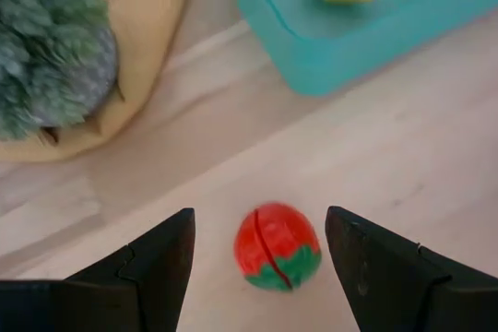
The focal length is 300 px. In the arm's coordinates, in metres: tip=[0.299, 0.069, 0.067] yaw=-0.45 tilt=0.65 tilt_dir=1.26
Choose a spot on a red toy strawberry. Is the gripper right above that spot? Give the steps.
Red toy strawberry: pixel (276, 243)
Where the gripper would land: (256, 232)
Offset right in the picture ≈ 0.009 m
Offset up in the picture ≈ -0.005 m
Picture right, in the arm's axes = (cos(yaw), sin(yaw)) = (cos(-0.45), sin(-0.45)) = (0.900, -0.435)
Picture up, in the arm's axes = (-sin(yaw), cos(yaw)) = (0.435, 0.900)
Move = offset right × picture right + offset up × picture up = 0.009 × (0.900, -0.435) + (-0.005) × (0.435, 0.900) = (0.006, -0.008) m
Goal = tip + move = (0.299, 0.069) + (0.006, -0.008) = (0.305, 0.061) m
Distance to move = √(0.006² + (-0.008)²) = 0.010 m
Lined up (within 0.02 m)? 0.010 < 0.02, so yes
